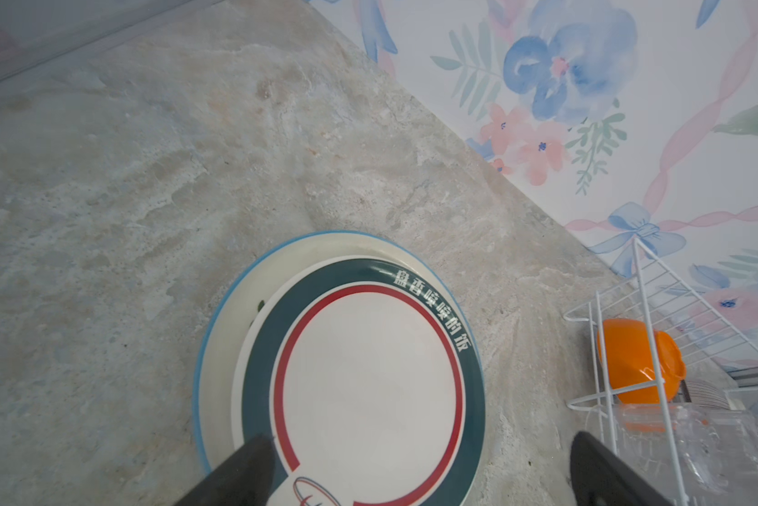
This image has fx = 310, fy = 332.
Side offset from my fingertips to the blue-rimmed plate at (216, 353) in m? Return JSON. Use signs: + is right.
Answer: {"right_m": -0.112}
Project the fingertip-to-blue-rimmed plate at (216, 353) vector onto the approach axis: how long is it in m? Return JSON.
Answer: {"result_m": 0.072}
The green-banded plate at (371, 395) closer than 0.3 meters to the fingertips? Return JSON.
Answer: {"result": true}
